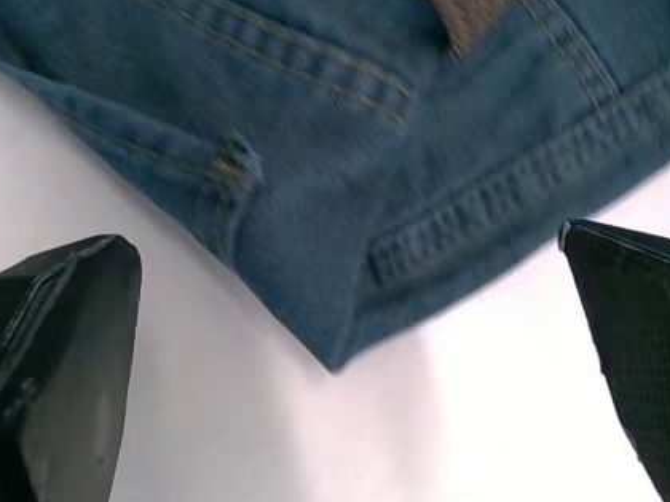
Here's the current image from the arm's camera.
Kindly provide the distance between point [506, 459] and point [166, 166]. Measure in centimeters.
approximately 11.2 cm
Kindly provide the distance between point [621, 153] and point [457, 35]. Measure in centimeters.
approximately 5.4 cm
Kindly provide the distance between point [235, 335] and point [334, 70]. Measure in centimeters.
approximately 7.4 cm
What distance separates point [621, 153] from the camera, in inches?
approximately 6.4 in
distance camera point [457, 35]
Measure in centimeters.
approximately 14.8 cm
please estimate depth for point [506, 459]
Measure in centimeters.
approximately 16.7 cm
